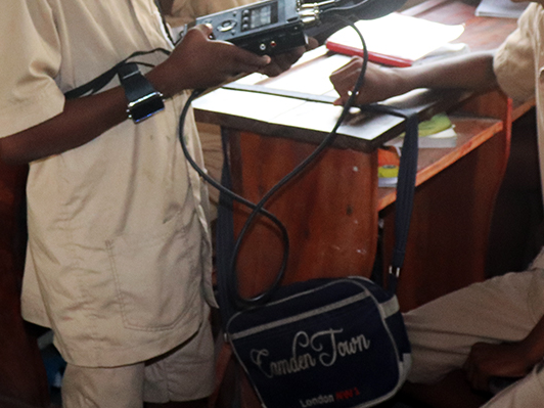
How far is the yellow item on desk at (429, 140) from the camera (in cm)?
241.8
